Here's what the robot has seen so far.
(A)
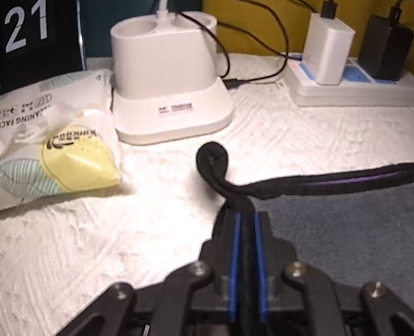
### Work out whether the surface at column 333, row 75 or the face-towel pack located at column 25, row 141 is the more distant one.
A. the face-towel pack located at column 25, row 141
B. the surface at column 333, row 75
B

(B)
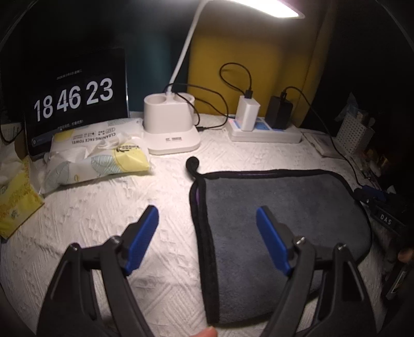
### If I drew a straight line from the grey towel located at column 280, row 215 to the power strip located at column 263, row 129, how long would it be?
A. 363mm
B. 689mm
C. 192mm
C

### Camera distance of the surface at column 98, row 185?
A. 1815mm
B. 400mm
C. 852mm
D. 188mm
D

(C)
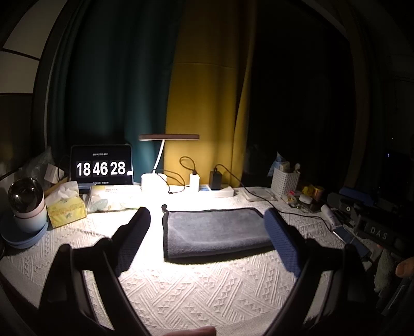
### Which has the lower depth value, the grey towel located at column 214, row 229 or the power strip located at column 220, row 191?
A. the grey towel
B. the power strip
A

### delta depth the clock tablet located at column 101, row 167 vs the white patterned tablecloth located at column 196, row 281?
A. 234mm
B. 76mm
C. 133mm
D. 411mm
A

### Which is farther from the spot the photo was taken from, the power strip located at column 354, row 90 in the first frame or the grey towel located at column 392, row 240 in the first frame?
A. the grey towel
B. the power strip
B

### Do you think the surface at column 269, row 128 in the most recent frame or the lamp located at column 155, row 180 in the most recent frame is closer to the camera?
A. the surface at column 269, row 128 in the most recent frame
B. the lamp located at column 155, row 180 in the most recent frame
B

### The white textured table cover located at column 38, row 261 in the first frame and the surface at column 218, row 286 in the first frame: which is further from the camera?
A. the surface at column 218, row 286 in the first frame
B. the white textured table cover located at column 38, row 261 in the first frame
B

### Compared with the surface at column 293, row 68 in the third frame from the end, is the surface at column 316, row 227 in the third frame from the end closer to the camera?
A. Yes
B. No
A

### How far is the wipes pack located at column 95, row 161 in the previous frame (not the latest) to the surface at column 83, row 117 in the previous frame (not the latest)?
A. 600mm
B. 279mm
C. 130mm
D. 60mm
C

